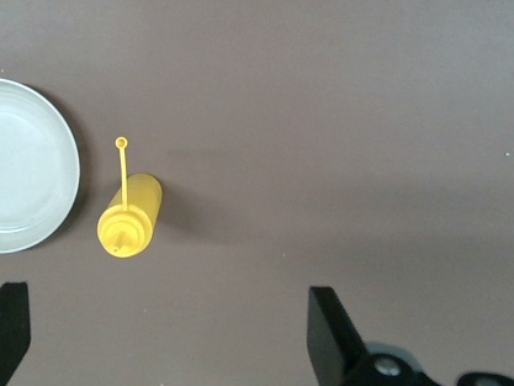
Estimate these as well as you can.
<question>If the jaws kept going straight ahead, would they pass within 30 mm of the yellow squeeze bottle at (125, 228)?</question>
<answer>No</answer>
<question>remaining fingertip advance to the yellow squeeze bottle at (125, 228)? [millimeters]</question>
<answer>233</answer>
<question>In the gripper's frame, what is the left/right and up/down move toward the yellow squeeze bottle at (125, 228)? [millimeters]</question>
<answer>53 left, then 57 down</answer>
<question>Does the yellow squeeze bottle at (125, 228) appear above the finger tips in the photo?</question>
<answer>Yes</answer>
